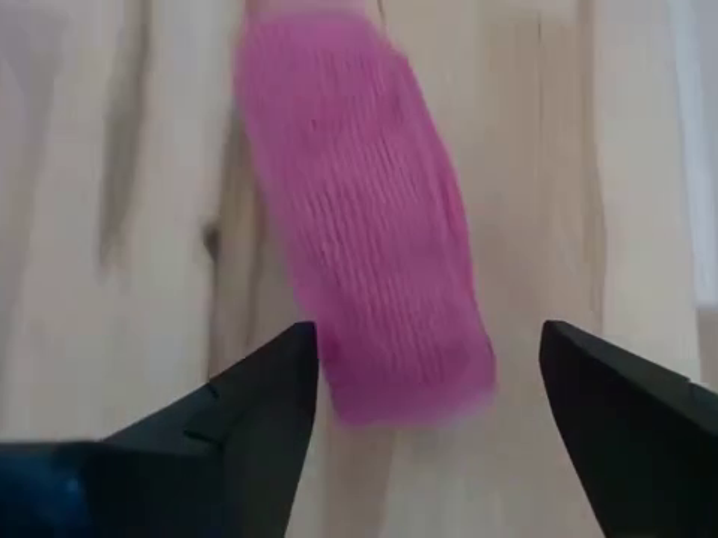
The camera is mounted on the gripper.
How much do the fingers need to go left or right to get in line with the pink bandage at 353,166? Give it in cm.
left 1.8cm
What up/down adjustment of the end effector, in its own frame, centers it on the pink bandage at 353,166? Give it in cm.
up 3.9cm
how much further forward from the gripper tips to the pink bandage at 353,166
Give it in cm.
approximately 1.1cm
